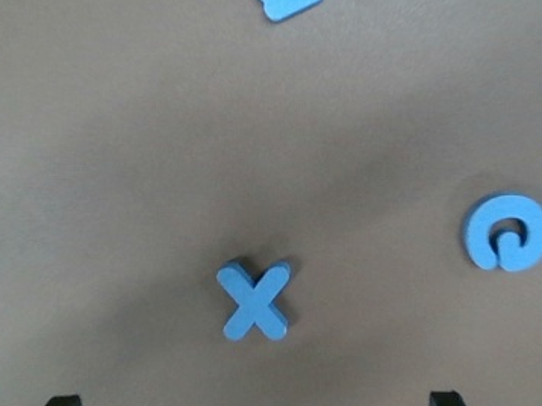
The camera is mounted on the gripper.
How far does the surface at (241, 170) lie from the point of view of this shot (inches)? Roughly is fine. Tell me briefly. 9 in, roughly.
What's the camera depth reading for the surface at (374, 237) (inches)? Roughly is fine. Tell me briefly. Roughly 9 in.
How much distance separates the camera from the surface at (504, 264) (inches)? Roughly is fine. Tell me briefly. Roughly 9 in.
